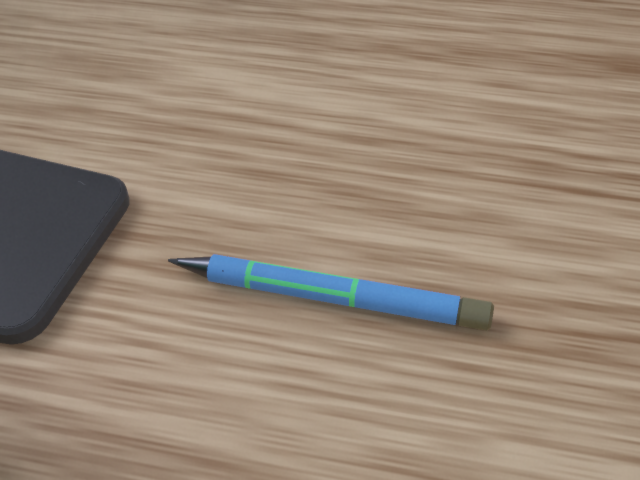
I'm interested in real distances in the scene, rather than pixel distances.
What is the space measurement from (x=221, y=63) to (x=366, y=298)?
147 millimetres

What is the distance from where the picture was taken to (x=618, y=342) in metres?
0.264

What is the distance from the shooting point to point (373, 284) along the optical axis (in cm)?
27.0

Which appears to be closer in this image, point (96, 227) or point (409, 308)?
point (409, 308)

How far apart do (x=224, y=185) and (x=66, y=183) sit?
0.187 ft

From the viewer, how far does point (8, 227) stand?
29.3 centimetres

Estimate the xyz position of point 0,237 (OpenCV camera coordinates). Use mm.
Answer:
(-109, -1, 290)

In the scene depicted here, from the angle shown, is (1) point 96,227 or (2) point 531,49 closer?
(1) point 96,227

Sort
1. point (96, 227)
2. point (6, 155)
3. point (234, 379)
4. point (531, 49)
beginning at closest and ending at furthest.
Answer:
1. point (234, 379)
2. point (96, 227)
3. point (6, 155)
4. point (531, 49)

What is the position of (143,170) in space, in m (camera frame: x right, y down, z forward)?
(-0.067, -0.026, 0.323)

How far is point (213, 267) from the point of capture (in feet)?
0.913

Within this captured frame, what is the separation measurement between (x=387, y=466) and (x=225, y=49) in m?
0.208

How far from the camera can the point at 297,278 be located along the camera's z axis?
10.76 inches

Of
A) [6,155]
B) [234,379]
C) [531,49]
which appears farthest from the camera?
[531,49]

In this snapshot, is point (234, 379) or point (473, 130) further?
point (473, 130)

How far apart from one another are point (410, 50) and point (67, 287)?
0.591 feet

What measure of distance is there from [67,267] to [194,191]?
5.7 centimetres

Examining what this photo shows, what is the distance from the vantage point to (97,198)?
0.989 feet

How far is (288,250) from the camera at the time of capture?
0.293 metres

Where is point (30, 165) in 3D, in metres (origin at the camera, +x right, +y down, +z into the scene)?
(-0.107, -0.028, 0.314)

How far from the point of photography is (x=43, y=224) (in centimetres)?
29.4

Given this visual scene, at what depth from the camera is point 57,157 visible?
0.329 m

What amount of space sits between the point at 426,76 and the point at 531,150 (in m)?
0.059
